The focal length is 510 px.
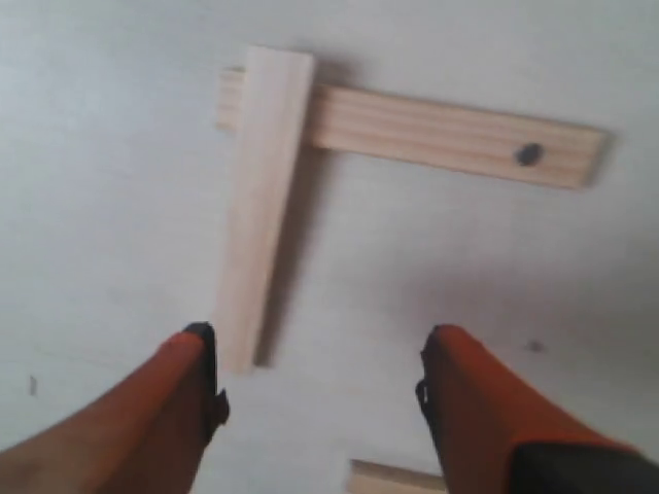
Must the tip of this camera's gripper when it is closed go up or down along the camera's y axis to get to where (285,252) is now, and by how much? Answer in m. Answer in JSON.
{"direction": "up", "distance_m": 0.023}

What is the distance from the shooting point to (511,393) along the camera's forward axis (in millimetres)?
87

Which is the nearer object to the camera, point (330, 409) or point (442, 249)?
point (442, 249)

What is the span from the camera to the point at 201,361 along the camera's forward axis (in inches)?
3.95

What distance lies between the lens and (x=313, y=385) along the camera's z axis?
18.3 cm

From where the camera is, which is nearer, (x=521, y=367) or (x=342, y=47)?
(x=342, y=47)

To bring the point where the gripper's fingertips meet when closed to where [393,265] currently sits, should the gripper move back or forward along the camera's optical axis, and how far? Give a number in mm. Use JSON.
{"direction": "forward", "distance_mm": 45}

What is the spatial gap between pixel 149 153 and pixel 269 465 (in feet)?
0.411

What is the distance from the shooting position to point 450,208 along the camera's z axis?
0.518 feet

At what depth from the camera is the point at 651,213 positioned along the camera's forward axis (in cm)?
15.5

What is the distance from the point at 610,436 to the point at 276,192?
0.483 ft

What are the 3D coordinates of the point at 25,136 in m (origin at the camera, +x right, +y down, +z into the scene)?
(-0.094, -0.028, 0.159)

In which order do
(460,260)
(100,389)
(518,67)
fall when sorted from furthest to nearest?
(100,389), (460,260), (518,67)

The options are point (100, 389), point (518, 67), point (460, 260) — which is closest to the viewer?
point (518, 67)

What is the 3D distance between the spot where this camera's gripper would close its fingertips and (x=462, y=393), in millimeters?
36

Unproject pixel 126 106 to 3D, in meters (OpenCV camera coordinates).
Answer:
(-0.061, -0.036, 0.154)

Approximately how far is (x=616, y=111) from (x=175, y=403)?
13.8 cm

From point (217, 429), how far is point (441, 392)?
0.116 meters

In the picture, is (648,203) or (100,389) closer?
(648,203)

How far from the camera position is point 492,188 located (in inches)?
6.10

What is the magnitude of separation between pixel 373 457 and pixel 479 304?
0.241 ft

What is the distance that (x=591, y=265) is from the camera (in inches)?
6.37

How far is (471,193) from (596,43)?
52 millimetres

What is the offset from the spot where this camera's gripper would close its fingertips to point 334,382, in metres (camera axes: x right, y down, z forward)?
(0.003, 0.024, 0.062)

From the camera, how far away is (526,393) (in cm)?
8.7

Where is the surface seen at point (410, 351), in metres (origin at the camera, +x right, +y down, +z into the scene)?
(0.028, 0.043, 0.176)

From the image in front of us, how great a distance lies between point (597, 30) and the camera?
13.9 cm
